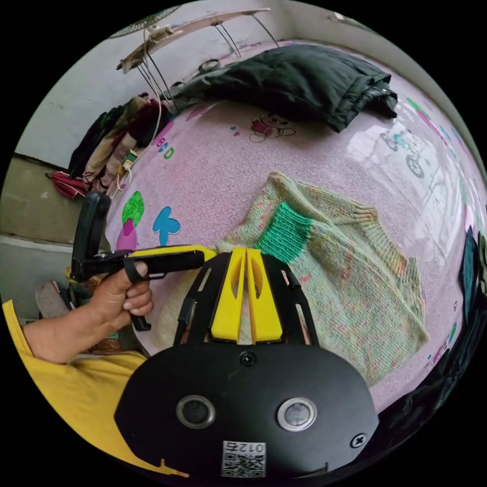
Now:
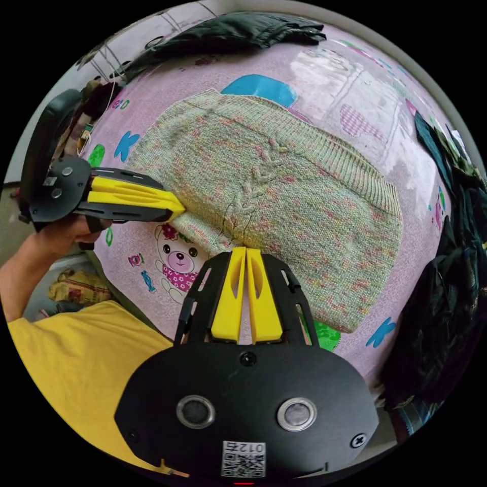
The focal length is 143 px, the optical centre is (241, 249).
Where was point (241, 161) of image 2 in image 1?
hidden
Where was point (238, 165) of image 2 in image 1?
hidden
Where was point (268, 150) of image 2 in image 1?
hidden
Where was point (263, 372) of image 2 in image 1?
on the gripper
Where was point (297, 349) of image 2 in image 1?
on the gripper
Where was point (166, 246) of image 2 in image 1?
hidden
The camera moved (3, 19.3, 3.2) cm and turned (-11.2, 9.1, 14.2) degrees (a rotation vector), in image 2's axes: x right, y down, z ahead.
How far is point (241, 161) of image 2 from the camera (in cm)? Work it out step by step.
In image 1: hidden, so can't triangulate
Depth by eye ≈ 14.9 cm
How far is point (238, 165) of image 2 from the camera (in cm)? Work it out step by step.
In image 1: hidden, so can't triangulate
Depth by eye ≈ 15.1 cm
